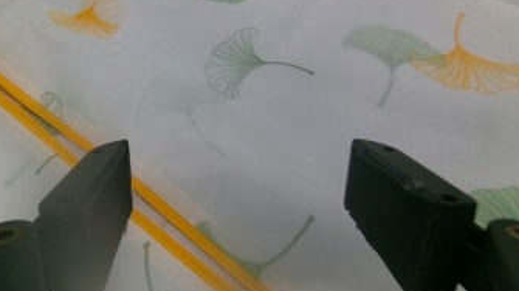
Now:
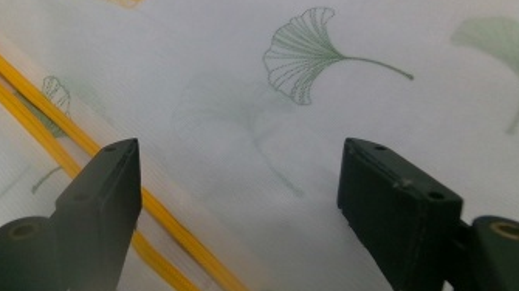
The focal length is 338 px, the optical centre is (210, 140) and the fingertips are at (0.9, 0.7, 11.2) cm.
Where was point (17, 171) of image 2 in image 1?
[25, 160]
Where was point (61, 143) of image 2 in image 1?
[57, 139]
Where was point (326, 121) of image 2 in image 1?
[249, 108]
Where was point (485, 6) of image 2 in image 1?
[368, 19]
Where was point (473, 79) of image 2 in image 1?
[356, 71]
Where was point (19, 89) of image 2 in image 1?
[23, 103]
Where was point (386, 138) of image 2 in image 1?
[293, 118]
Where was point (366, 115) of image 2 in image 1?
[279, 102]
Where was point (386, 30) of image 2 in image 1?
[296, 41]
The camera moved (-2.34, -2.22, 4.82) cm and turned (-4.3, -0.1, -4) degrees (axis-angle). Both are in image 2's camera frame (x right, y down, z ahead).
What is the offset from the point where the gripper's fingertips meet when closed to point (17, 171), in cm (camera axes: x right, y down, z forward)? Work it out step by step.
Same point in image 1: (25, 160)
Lens distortion: small
With the camera's turn undone = (25, 160) rotated by (4.3, 0.1, 4) degrees = (26, 122)
Disparity in y = 122 - 171 = -49 px
Pixels from centre = 122 - 140 = -18 px
Depth = (focal length · move down - pixels from centre · move ahead) / disparity = (338 · (-2.22) - (-18) · 4.82) / (-49) = (-750.36 - (-86.76)) / (-49) = -663.6 / (-49) = 13.5 cm
Right of the camera = (x - centre x) · depth / focal length = (17 - 210) · 13.5 / 338 = -7.7 cm
Down from the camera = (y - centre y) · depth / focal length = (171 - 140) · 13.5 / 338 = 1.2 cm
Offset = (right, down, depth) - fingertips = (-7.7, 1.2, 13.5) - (0.9, 0.7, 11.2) = (-8.6, 0.5, 2.3) cm
If I closed now, would that point be between the fingertips? no
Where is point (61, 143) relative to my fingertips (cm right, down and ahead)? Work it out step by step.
Same point in image 1: (57, 139)
Lens distortion: small
With the camera's turn undone = (57, 139) rotated by (4.3, 0.1, 4) degrees = (58, 103)
Disparity in y = 103 - 143 = -40 px
Pixels from centre = 103 - 140 = -37 px
Depth = (focal length · move down - pixels from centre · move ahead) / disparity = (338 · (-2.22) - (-37) · 4.82) / (-40) = (-750.36 - (-178.34)) / (-40) = -572.02 / (-40) = 14.3 cm
Right of the camera = (x - centre x) · depth / focal length = (61 - 210) · 14.3 / 338 = -6.3 cm
Down from the camera = (y - centre y) · depth / focal length = (143 - 140) · 14.3 / 338 = 0.1 cm
Offset = (right, down, depth) - fingertips = (-6.3, 0.1, 14.3) - (0.9, 0.7, 11.2) = (-7.2, -0.6, 3.1) cm
If I closed now, would that point be between the fingertips? no
